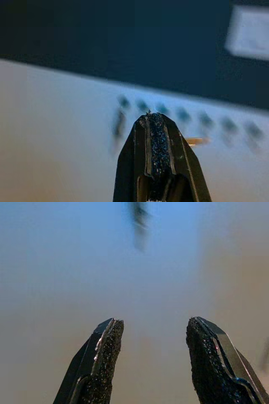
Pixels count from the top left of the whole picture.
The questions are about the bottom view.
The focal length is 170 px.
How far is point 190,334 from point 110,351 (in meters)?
0.050

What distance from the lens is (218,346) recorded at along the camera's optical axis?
0.076 meters

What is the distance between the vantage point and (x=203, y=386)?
7.9 cm

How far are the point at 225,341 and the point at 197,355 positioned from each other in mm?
18

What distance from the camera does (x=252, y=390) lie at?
0.201ft

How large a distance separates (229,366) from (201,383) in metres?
0.021

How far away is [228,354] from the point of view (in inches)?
2.81

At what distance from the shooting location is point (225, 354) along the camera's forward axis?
0.072m

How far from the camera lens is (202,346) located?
0.271 ft

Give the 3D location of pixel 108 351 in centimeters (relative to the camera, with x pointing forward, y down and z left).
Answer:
(8.9, 2.5, 1.4)

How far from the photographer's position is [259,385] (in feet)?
0.210

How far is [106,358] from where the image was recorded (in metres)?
0.084

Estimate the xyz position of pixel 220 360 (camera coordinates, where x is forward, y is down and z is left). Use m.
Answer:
(0.071, 0.024, -0.035)

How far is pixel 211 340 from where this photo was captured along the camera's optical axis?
0.081 meters

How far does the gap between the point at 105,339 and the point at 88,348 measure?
1.0 centimetres

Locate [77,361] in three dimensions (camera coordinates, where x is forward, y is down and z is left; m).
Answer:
(0.075, 0.026, 0.026)

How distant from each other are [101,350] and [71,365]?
0.014 m

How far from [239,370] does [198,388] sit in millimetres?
29
